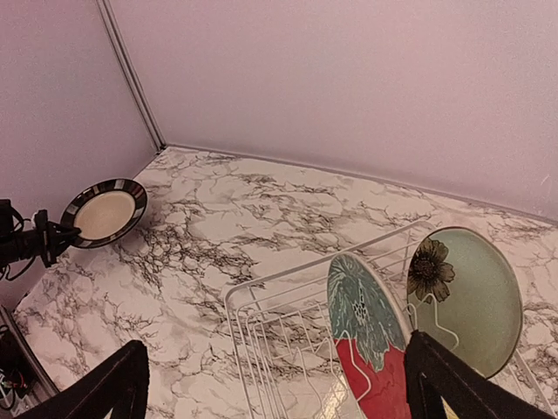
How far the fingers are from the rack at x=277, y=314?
About 38.4 centimetres from the rack at x=277, y=314.
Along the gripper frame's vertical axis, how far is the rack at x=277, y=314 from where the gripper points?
In the gripper's frame, the vertical correction needed to align with the rack at x=277, y=314 is 26.7 centimetres down.
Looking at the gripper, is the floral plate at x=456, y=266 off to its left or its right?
I'd say right.
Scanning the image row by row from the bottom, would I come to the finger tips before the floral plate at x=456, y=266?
Yes.
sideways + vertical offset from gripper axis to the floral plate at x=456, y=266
It's 22.6 centimetres to the right and 11.6 centimetres down.
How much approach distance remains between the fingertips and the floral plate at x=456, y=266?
19.0 centimetres from the fingertips.
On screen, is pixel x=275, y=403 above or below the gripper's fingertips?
Pixel x=275, y=403 appears below the gripper's fingertips in the 2D image.
